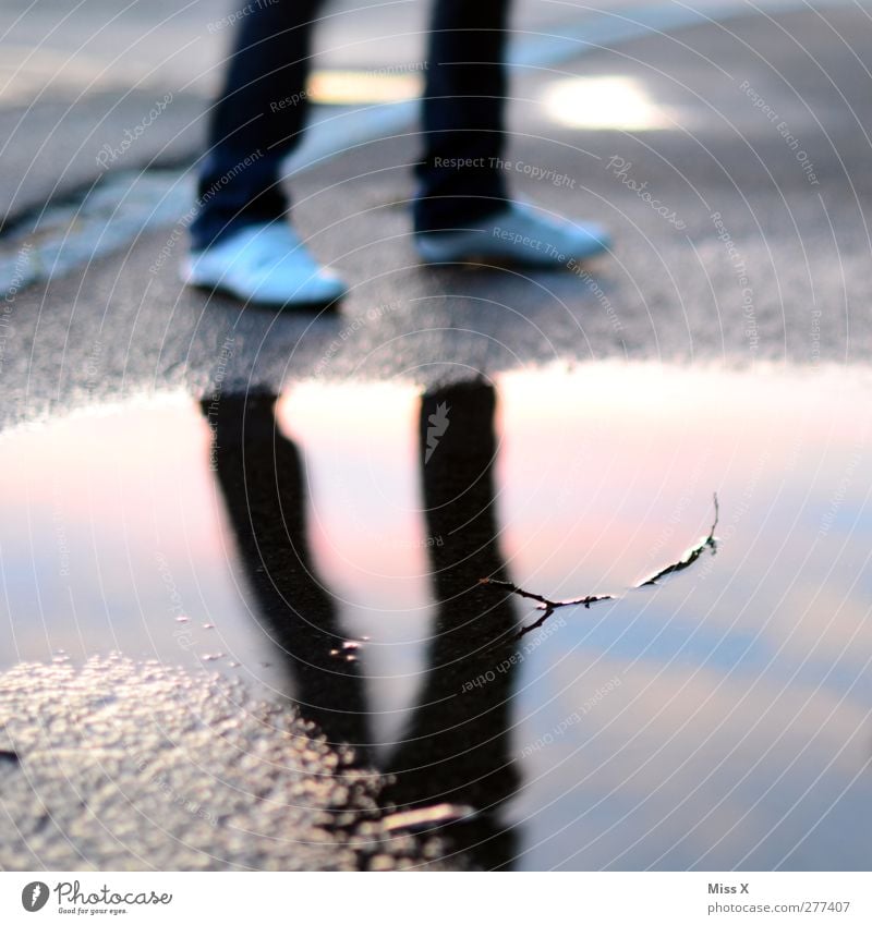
The shoe sole at <507, 259> and the white sneaker at <515, 240> sit about 0.07 meters from each other.
A straight line from the surface at <440, 146> to the surface at <251, 551> would be 0.97 meters long.
Between the surface at <440, 146> and the surface at <251, 551>, the object deeper in the scene is the surface at <440, 146>.
The distance from the surface at <656, 177> to the surface at <242, 254> is 0.69 meters.
The shoe sole at <507, 259> lies at roughly 2.33 meters from the camera.
Seen from the camera, of the surface at <242, 254> and the surface at <656, 177> the further one is the surface at <656, 177>.
